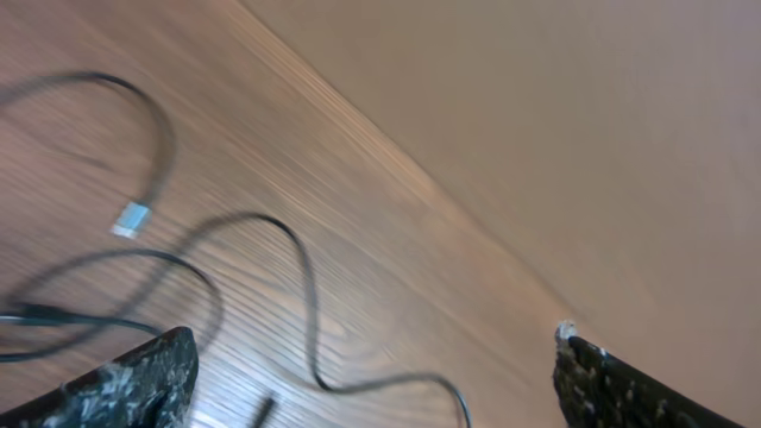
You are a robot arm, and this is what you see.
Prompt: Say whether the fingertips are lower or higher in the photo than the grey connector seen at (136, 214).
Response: In the photo, the fingertips appear lower than the grey connector seen at (136, 214).

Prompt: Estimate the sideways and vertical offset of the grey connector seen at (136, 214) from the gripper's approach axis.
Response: It's 20.5 centimeters left and 6.9 centimeters down in the gripper's frame.

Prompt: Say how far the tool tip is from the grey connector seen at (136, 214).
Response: Something like 30.6 centimeters.

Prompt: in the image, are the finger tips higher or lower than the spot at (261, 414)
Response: In the image, the finger tips appear higher than the spot at (261, 414).

